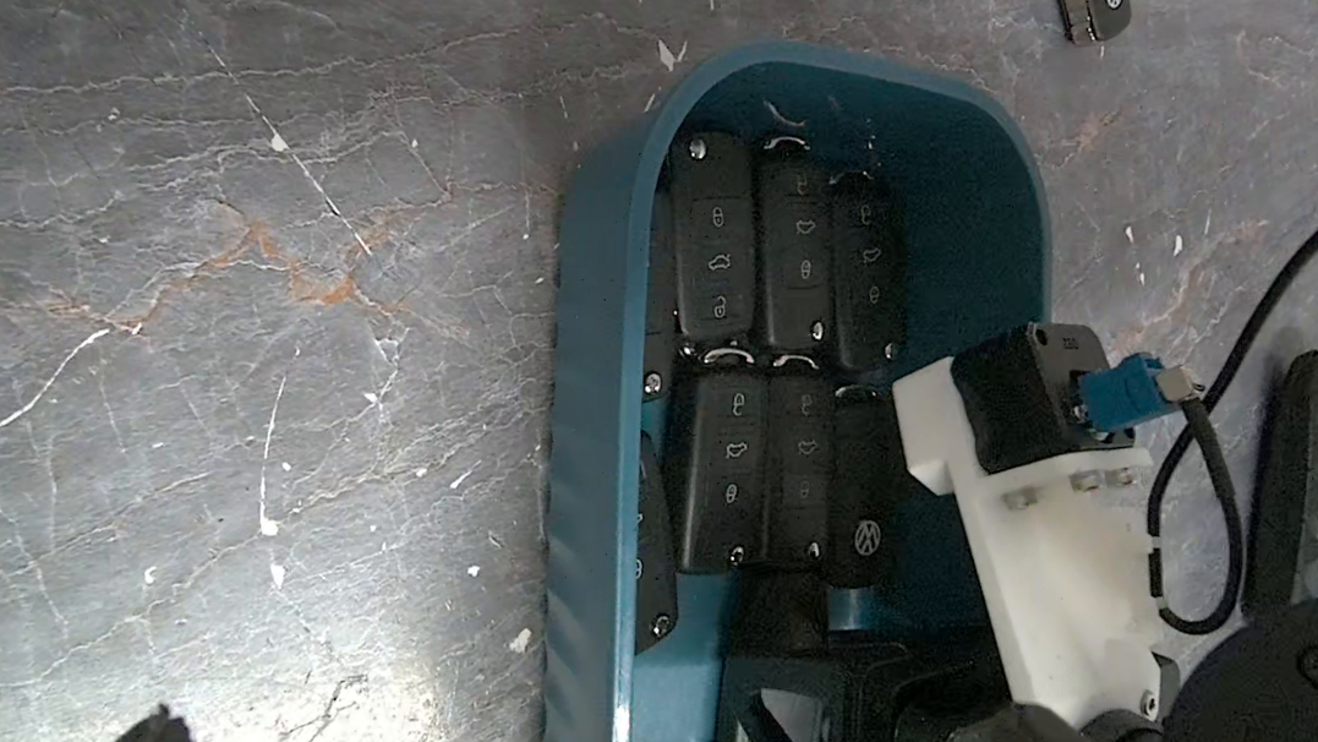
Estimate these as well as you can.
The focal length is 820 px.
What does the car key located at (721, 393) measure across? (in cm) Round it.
~3 cm
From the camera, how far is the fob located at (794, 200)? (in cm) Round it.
~28 cm
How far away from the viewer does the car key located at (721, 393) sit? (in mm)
~262 mm
